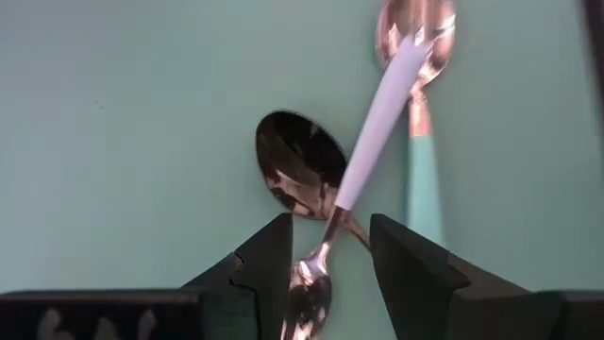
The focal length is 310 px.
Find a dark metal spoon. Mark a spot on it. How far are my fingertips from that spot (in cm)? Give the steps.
Where the fingertips would meet: pixel (332, 226), depth ≈ 11.0 cm
Dark metal spoon: pixel (298, 151), depth ≈ 13.8 cm
Ahead = object depth - fingertip depth = 13.8 - 11.0 = 2.8 cm
Right of the fingertips ≈ -1.3 cm
Down from the fingertips ≈ -2.9 cm
Distance = sqrt(ahead^2 + right^2 + down^2) = sqrt(2.8^2 + (-1.3)^2 + (-2.9)^2) = 4.2 cm
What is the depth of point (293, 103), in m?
0.150
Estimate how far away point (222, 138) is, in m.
0.144
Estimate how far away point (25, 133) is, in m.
0.134
